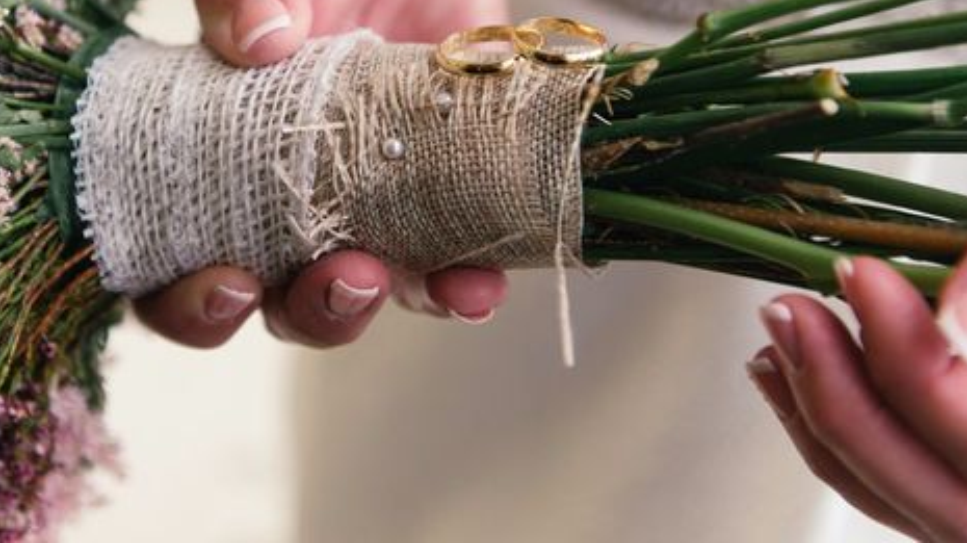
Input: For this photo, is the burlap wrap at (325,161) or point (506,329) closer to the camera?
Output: the burlap wrap at (325,161)
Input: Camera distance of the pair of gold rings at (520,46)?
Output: 15.9 inches
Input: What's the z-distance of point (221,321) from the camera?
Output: 16.6 inches
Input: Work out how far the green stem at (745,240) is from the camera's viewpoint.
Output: 14.6 inches
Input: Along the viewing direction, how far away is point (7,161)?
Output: 15.6 inches
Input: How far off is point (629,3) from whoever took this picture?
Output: 19.7 inches
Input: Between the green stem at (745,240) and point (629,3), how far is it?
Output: 5.5 inches
